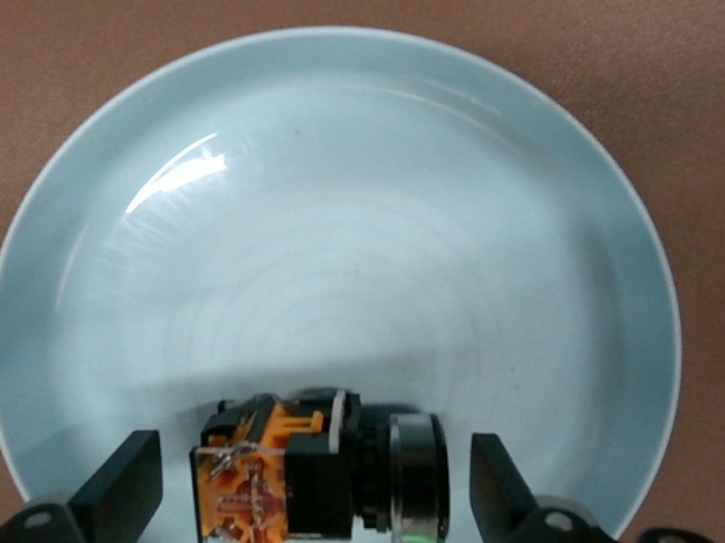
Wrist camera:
measured depth of the orange switch at pixel (317,477) (millimeters): 135
the blue plate at pixel (75,257) observed depth (millimeters): 143
